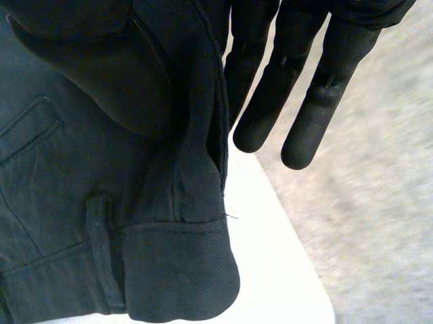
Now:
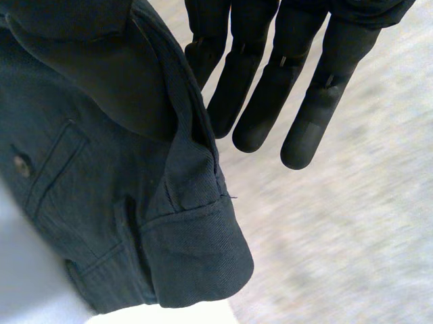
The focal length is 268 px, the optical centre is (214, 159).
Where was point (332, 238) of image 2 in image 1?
[384, 173]
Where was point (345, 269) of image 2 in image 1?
[393, 198]
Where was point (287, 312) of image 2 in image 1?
[341, 226]
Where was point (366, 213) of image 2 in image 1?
[418, 153]
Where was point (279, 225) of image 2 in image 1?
[337, 161]
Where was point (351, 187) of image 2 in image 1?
[406, 130]
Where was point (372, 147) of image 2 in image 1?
[431, 94]
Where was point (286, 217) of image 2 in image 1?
[344, 155]
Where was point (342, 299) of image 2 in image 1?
[388, 220]
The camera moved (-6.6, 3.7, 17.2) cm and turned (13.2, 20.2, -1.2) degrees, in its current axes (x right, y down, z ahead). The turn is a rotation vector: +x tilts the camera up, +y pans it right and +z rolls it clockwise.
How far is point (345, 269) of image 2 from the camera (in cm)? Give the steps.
In image 1: (393, 198)
Lens distortion: small
With the camera's turn undone = (393, 198) rotated by (-13.2, -20.2, 1.2) degrees = (283, 256)
Parallax in x = 283 - 345 = -62 px
Pixels from centre = 283 - 214 = 69 px
Depth = (focal length × move right - pixels from centre × move ahead) / parallax = (268 × (-6.6) - 69 × 17.2) / (-62) = (-1768.8 - 1186.8) / (-62) = -2955.6 / (-62) = 47.7 cm
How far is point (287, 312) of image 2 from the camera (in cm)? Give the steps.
In image 1: (341, 226)
Lens distortion: small
With the camera's turn undone = (341, 226) rotated by (-13.2, -20.2, 1.2) degrees = (242, 289)
Parallax in x = 242 - 287 = -45 px
Pixels from centre = 242 - 214 = 28 px
Depth = (focal length × move right - pixels from centre × move ahead) / parallax = (268 × (-6.6) - 28 × 17.2) / (-45) = (-1768.8 - 481.6) / (-45) = -2250.4 / (-45) = 50.0 cm
